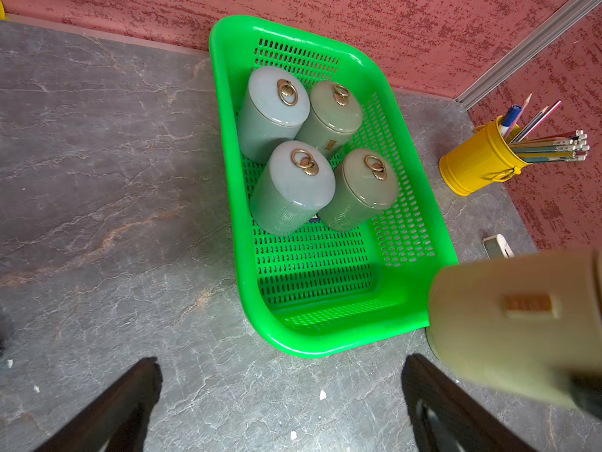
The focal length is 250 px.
Estimate the extra distance from the camera to point [130, 48] compared with point [224, 270].

~0.046 metres

How far away from the viewer does point [563, 22] sit?

~0.578 metres

Between point [181, 211] and point [300, 346], which is nearer the lens?

Point [300, 346]

Taking depth into account, what's the distance between point [563, 22] and point [300, 346]?

~0.828 metres

In this picture, how far from the camera is point [82, 129]?

~0.273 metres

Distance of point [86, 342] from the lens?

~0.214 metres

I'd like to know the distance between point [224, 270] and point [82, 129].

~0.225 metres

I'm wondering how far point [130, 48] is from point [181, 211].

~0.243 metres

